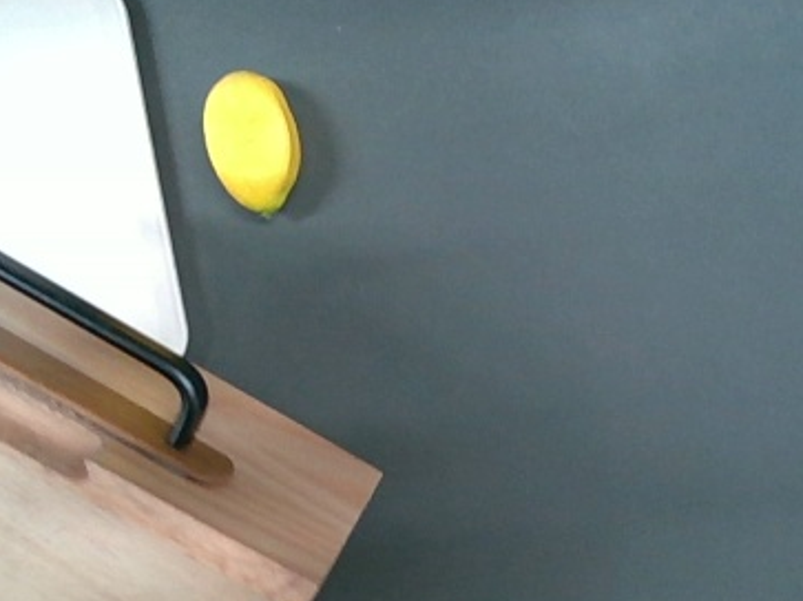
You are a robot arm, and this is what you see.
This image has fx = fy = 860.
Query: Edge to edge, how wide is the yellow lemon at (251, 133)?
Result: 5.5 centimeters
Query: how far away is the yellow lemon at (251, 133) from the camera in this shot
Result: 51.7 centimeters
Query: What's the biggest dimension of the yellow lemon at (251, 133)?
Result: 8.5 centimeters
